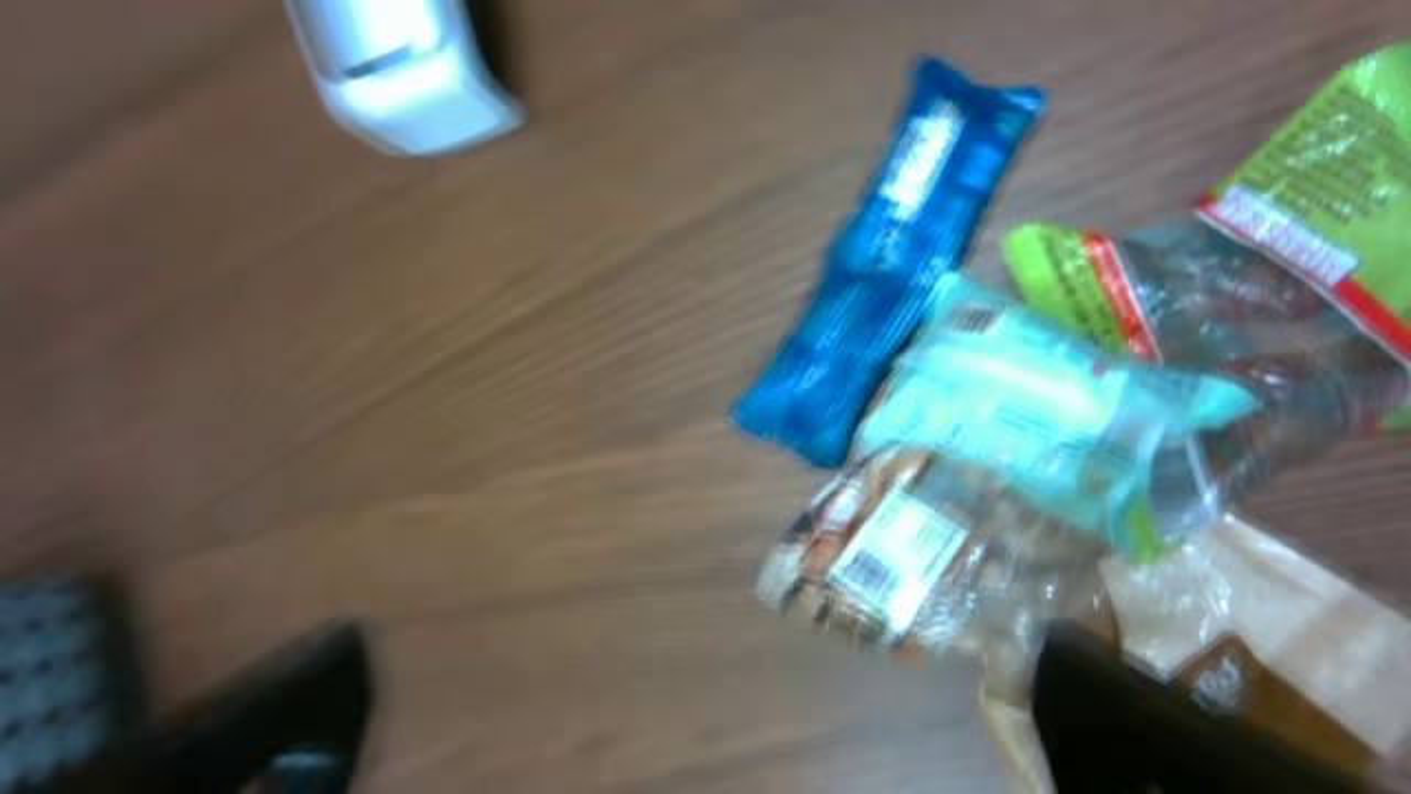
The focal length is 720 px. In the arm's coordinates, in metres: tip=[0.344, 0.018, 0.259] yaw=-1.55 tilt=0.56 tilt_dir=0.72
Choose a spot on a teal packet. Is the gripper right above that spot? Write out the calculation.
Teal packet: at (1006, 395)
Going straight down, the gripper lands at: (904, 472)
Offset right in the image ≈ 0.041 m
Offset up in the image ≈ 0.034 m
Image right, in the arm's axes = (cos(yaw), sin(yaw)) = (cos(-1.55), sin(-1.55)) = (0.021, -1.000)
Image up, in the arm's axes = (-sin(yaw), cos(yaw)) = (1.000, 0.021)
Move = offset right × image right + offset up × image up = 0.041 × (0.021, -1.000) + 0.034 × (1.000, 0.021) = (0.035, -0.040) m
Goal = tip + move = (0.344, 0.018) + (0.035, -0.040) = (0.379, -0.022) m
Distance to move = √(0.035² + (-0.040)²) = 0.053 m
Lined up (within 0.02 m)? 0.053 ≥ 0.02, so no
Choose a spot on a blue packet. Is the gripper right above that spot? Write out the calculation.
Blue packet: at (962, 124)
Going straight down, the gripper lands at: (904, 472)
Offset right in the image ≈ 0.023 m
Offset up in the image ≈ 0.152 m
Image right, in the arm's axes = (cos(yaw), sin(yaw)) = (cos(-1.55), sin(-1.55)) = (0.021, -1.000)
Image up, in the arm's axes = (-sin(yaw), cos(yaw)) = (1.000, 0.021)
Move = offset right × image right + offset up × image up = 0.023 × (0.021, -1.000) + 0.152 × (1.000, 0.021) = (0.152, -0.020) m
Goal = tip + move = (0.344, 0.018) + (0.152, -0.020) = (0.496, -0.002) m
Distance to move = √(0.152² + (-0.020)²) = 0.153 m
Lined up (within 0.02 m)? 0.153 ≥ 0.02, so no
